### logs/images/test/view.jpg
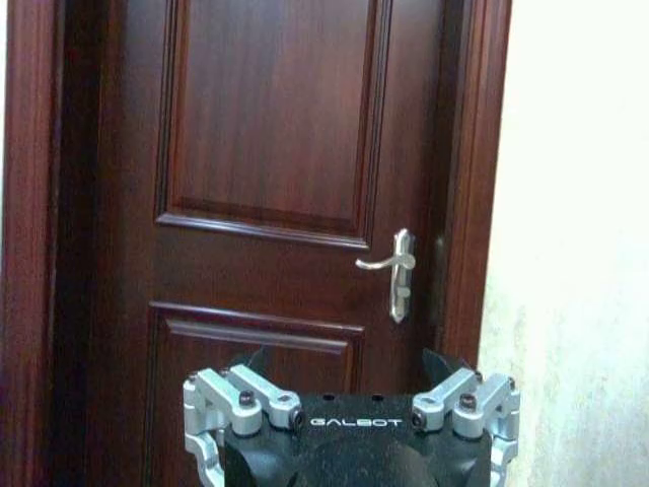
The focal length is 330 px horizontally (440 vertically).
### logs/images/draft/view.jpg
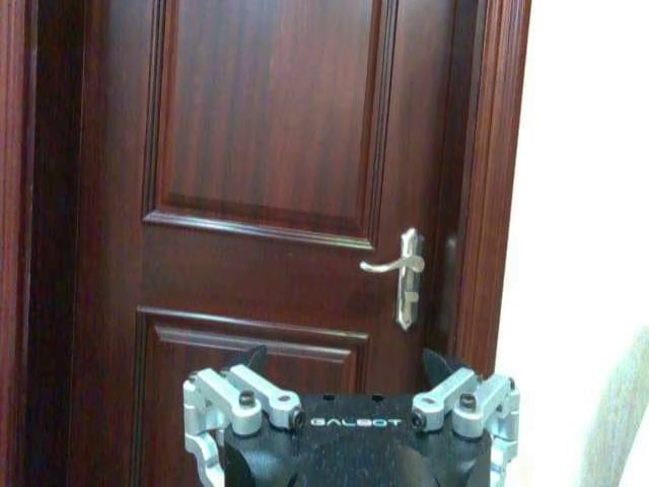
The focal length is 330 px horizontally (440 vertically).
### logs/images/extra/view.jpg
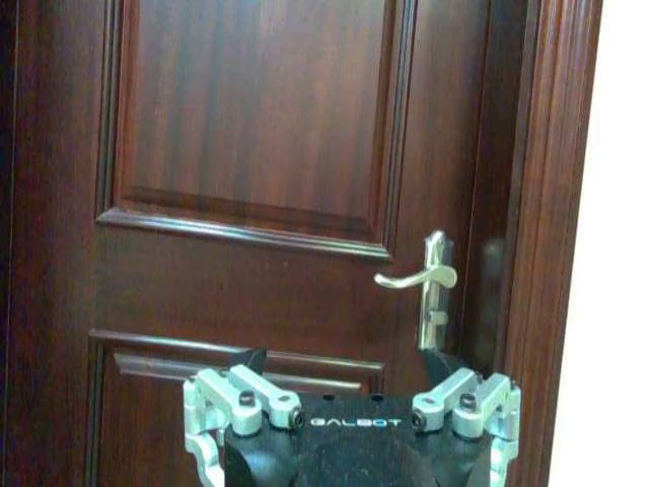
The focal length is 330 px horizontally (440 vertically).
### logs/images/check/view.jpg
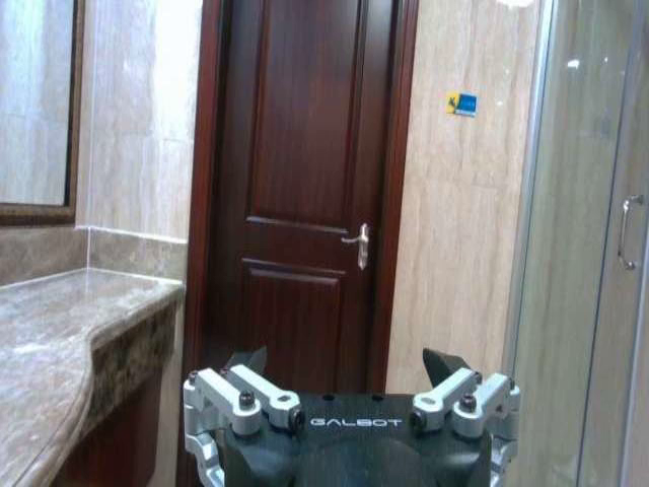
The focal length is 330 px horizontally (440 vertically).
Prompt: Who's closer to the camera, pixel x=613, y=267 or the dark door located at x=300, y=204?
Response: Pixel x=613, y=267 is closer to the camera.

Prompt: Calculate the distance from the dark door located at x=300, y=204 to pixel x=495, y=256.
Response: Best guess: 32.6in.

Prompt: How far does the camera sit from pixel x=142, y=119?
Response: 49.4in.

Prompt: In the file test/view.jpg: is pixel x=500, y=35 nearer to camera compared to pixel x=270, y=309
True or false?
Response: true

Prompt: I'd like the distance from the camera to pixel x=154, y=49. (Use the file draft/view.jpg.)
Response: Pixel x=154, y=49 sits about 23.9in away.

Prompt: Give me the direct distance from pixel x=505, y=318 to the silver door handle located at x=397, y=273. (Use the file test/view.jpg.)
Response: Close to 8.2in.

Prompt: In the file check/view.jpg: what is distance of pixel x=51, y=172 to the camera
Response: Approximately 47.7in.

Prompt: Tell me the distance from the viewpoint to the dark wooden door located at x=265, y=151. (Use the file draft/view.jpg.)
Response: It's 24.6in away.

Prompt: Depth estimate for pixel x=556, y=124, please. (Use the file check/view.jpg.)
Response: Pixel x=556, y=124 sits about 51.1in away.

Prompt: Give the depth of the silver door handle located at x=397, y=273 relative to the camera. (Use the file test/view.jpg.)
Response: The silver door handle located at x=397, y=273 sits about 26.7in away.

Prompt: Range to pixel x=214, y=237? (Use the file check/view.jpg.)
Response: It's roughly 53.2in from the lens.

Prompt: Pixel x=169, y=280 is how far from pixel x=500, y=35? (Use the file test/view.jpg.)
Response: About 27.9in.

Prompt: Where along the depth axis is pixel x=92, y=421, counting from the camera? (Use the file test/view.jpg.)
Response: Depth: 26.5in.

